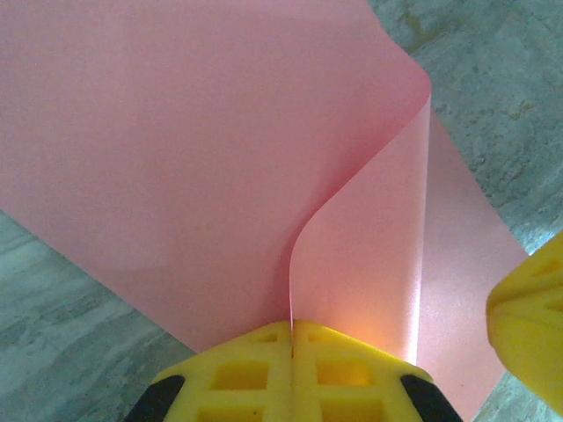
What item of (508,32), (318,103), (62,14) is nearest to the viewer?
(62,14)

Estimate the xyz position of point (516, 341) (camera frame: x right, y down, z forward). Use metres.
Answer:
(0.046, 0.026, 0.068)

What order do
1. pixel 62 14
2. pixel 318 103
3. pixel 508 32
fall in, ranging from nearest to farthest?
pixel 62 14, pixel 318 103, pixel 508 32

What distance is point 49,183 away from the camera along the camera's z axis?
6.9cm

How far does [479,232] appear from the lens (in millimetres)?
119

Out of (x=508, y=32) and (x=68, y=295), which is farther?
(x=508, y=32)

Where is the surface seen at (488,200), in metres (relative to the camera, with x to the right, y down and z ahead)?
(0.070, -0.004, 0.119)

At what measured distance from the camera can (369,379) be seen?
0.214 feet

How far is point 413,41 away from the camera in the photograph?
0.099 metres

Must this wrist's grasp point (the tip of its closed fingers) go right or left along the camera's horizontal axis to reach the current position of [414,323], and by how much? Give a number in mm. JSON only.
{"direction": "right", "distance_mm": 40}

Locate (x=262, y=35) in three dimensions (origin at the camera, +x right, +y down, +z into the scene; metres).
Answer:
(-0.006, -0.042, 0.082)

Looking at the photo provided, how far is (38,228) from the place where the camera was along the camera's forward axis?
69 mm

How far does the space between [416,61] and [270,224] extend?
0.064 metres

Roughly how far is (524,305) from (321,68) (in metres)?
0.070

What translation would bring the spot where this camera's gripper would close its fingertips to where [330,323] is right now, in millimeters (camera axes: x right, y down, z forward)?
(11, -4, 4)

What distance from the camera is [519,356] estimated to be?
6.8 centimetres

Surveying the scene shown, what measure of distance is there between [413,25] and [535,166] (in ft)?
0.238

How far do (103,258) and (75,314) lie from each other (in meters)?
0.013

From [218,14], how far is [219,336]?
3.01 inches

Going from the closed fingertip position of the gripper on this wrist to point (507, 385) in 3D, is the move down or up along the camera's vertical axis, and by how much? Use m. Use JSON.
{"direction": "down", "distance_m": 0.034}

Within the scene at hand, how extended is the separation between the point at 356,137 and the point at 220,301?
57mm

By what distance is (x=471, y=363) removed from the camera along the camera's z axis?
0.126 m

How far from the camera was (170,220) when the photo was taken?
0.078m

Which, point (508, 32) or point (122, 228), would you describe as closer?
point (122, 228)

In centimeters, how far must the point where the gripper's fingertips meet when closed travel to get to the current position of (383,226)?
4.2

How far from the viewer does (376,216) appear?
10.0 cm

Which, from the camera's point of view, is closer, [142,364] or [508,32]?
[142,364]
